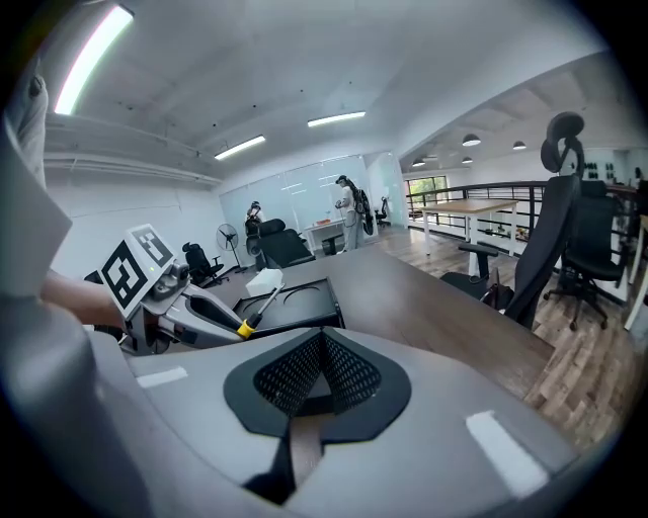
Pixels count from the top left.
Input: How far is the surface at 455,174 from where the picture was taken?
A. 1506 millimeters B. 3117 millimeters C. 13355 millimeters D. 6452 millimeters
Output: B.
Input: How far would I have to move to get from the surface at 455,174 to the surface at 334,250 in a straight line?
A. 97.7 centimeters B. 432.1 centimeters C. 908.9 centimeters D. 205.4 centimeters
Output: B.
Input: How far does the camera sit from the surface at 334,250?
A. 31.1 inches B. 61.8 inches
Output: B.
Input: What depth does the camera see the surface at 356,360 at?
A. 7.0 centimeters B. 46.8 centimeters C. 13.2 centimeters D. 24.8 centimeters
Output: A.
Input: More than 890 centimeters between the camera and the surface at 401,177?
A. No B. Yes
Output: A.
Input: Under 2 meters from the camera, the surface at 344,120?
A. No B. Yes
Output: A.
